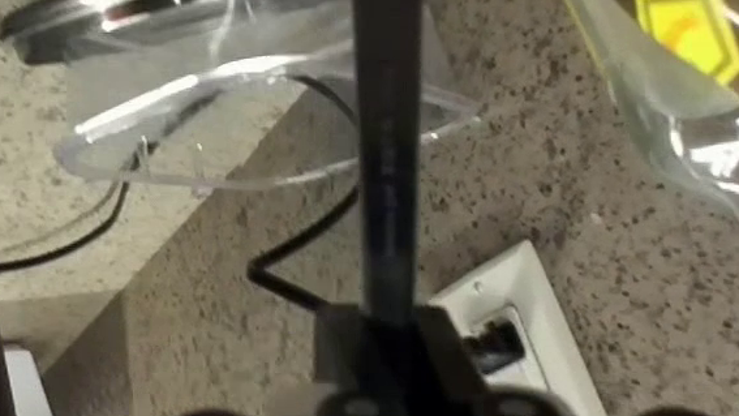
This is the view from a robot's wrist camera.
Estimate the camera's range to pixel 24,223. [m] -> 0.584 m
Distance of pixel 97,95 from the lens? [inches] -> 12.8 in
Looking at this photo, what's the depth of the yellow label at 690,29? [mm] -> 209 mm
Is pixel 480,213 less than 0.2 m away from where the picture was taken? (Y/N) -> N
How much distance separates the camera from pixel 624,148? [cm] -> 40.7 cm
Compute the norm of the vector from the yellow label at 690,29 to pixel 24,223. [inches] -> 18.6 in
